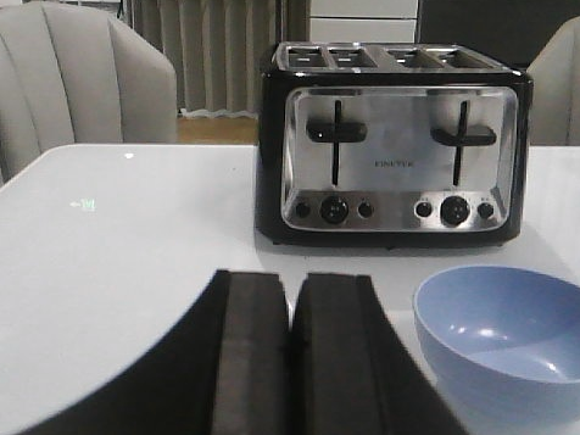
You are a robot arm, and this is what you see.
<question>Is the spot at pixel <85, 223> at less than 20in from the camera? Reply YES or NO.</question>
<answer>NO.</answer>
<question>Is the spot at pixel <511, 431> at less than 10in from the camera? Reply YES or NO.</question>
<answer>NO.</answer>
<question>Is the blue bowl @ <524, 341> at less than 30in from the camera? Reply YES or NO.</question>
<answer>YES.</answer>
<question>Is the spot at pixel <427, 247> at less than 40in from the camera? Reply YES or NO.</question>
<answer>YES.</answer>
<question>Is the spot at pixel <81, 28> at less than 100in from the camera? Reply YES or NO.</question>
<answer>YES.</answer>
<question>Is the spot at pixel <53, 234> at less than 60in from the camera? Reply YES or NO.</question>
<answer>YES.</answer>
